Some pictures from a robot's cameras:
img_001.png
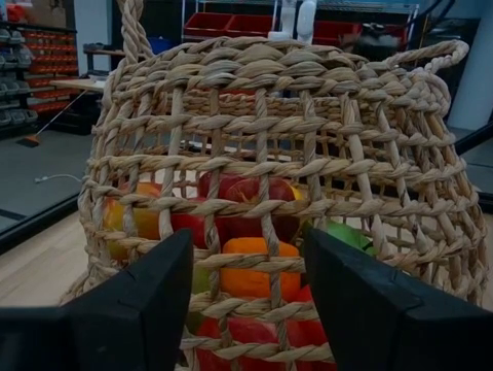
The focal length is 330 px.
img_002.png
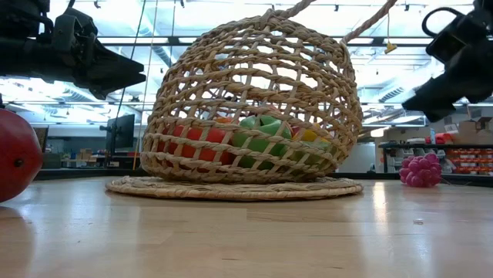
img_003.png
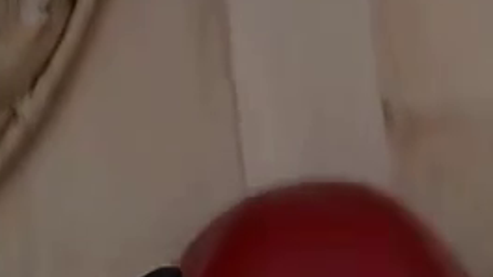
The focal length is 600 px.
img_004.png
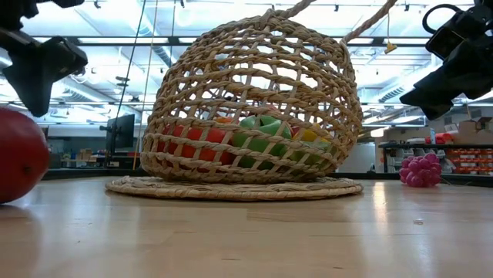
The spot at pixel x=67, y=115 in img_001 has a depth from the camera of 14ft.
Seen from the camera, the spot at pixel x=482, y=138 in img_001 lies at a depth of 2ft.
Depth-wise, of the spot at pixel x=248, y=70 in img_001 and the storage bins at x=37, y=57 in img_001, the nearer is the spot at pixel x=248, y=70 in img_001.
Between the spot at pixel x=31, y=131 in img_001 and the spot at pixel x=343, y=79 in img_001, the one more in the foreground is the spot at pixel x=343, y=79 in img_001.
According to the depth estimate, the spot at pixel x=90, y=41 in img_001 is 16ft from the camera.
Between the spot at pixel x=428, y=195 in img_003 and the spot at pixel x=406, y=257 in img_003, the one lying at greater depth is the spot at pixel x=428, y=195 in img_003.
